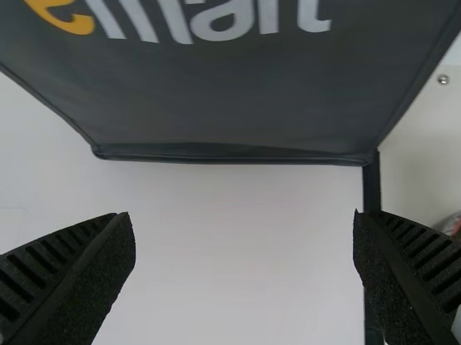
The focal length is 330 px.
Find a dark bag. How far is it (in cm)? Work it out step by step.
Location: (233, 115)
Edge pixels: (17, 83), (424, 83)
Size in pixels = 424 - 17 = 407 px
Real size: about 28.8 cm
Distance = focal length * real size / size in pixels = 330 * 28.8 / 407 = 23.4 cm
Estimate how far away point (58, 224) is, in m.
0.330
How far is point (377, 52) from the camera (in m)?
0.184
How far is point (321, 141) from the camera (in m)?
0.301
